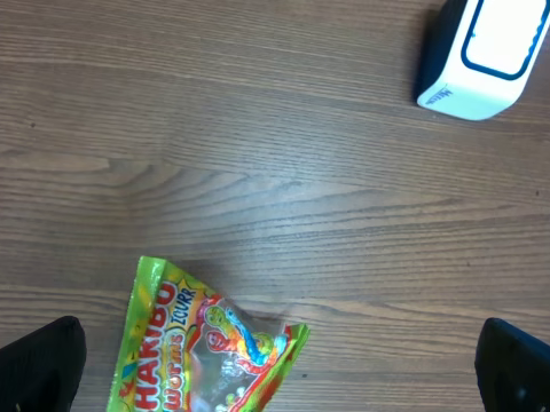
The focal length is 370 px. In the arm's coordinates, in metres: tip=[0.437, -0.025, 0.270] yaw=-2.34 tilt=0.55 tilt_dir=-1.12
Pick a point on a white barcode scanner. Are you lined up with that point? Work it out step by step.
White barcode scanner: pixel (488, 32)
Going straight down, the gripper lands at: (217, 257)
Offset right in the image ≈ 0.242 m
Offset up in the image ≈ 0.213 m
Image right, in the arm's axes = (cos(yaw), sin(yaw)) = (cos(-2.34), sin(-2.34)) = (-0.696, -0.718)
Image up, in the arm's axes = (-sin(yaw), cos(yaw)) = (0.718, -0.696)
Move = offset right × image right + offset up × image up = 0.242 × (-0.696, -0.718) + 0.213 × (0.718, -0.696) = (-0.015, -0.322) m
Target = tip + move = (0.437, -0.025) + (-0.015, -0.322) = (0.422, -0.347) m
Distance to move = √((-0.015)² + (-0.322)²) = 0.322 m
Lined up (within 0.02 m)? 0.322 ≥ 0.02, so no
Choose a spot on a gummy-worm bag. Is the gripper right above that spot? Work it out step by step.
Gummy-worm bag: pixel (206, 358)
Going straight down, the gripper lands at: (217, 257)
Offset right in the image ≈ -0.010 m
Offset up in the image ≈ -0.083 m
Image right, in the arm's axes = (cos(yaw), sin(yaw)) = (cos(-2.34), sin(-2.34)) = (-0.696, -0.718)
Image up, in the arm's axes = (-sin(yaw), cos(yaw)) = (0.718, -0.696)
Move = offset right × image right + offset up × image up = -0.010 × (-0.696, -0.718) + (-0.083) × (0.718, -0.696) = (-0.053, 0.065) m
Target = tip + move = (0.437, -0.025) + (-0.053, 0.065) = (0.384, 0.040) m
Distance to move = √((-0.053)² + 0.065²) = 0.084 m
Lined up (within 0.02 m)? 0.084 ≥ 0.02, so no
